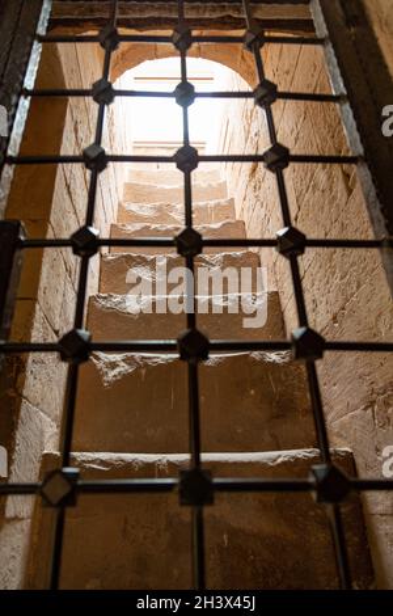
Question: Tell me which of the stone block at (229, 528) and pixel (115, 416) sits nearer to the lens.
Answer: The stone block at (229, 528)

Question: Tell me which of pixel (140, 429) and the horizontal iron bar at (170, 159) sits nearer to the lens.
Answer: The horizontal iron bar at (170, 159)

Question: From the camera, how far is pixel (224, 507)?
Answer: 141.3 cm

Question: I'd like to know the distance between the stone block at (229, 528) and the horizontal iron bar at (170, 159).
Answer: 85.1 cm

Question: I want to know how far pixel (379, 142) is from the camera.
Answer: 126.2 cm

